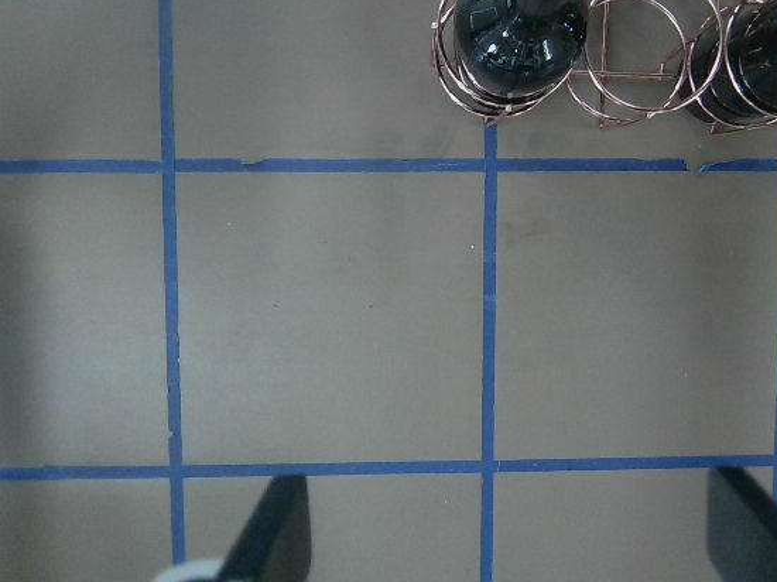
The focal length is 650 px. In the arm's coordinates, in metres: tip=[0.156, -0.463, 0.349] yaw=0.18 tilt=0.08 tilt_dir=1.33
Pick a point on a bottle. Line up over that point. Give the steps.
Bottle: at (523, 3)
Going straight down, the gripper lands at: (458, 308)
Offset right in the image ≈ 0.023 m
Offset up in the image ≈ 0.160 m
Image right, in the arm's axes = (cos(yaw), sin(yaw)) = (cos(0.18), sin(0.18)) = (0.984, 0.179)
Image up, in the arm's axes = (-sin(yaw), cos(yaw)) = (-0.179, 0.984)
Move = offset right × image right + offset up × image up = 0.023 × (0.984, 0.179) + 0.160 × (-0.179, 0.984) = (-0.006, 0.162) m
Target = tip + move = (0.156, -0.463) + (-0.006, 0.162) = (0.150, -0.301) m
Distance to move = √((-0.006)² + 0.162²) = 0.162 m
Lined up already (within 0.02 m)? 0.162 ≥ 0.02, so no
